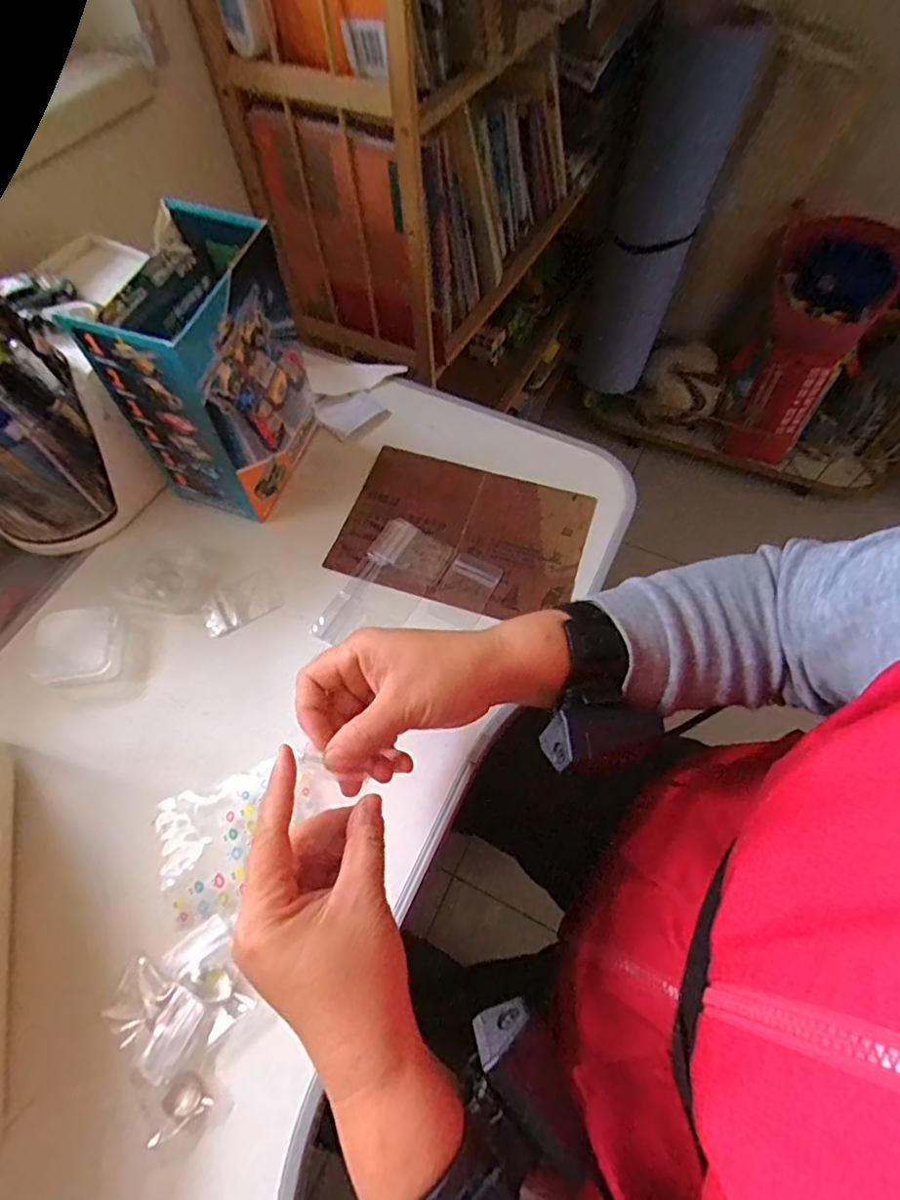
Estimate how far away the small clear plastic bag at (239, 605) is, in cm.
43.4
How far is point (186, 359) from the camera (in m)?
0.379
